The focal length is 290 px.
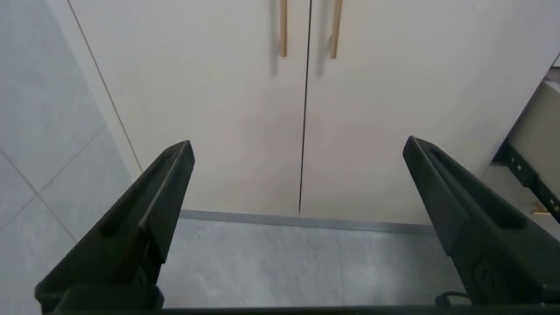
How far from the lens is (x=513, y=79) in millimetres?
487

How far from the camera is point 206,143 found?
24.77 inches

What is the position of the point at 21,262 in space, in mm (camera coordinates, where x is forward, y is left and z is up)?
(450, 418, -160)

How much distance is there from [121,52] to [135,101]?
100mm

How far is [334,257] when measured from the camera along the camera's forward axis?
790 mm

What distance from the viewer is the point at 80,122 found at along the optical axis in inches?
21.52

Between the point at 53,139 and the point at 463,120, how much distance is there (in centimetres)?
76.9

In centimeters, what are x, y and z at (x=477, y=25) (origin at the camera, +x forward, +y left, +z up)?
(43.7, -31.8, 22.0)

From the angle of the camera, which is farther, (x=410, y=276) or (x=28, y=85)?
(x=410, y=276)

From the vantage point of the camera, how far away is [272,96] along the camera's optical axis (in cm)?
54.4

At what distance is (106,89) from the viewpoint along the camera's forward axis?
563 millimetres

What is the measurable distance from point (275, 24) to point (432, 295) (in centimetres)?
73.3

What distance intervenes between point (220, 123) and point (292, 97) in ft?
0.536

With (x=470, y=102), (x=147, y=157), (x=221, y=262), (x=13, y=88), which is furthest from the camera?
(x=221, y=262)

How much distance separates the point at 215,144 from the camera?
0.631m

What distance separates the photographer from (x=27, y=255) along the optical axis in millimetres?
459

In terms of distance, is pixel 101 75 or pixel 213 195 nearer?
pixel 101 75

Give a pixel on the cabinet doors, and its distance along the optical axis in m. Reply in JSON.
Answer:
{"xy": [305, 104], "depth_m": 0.553}
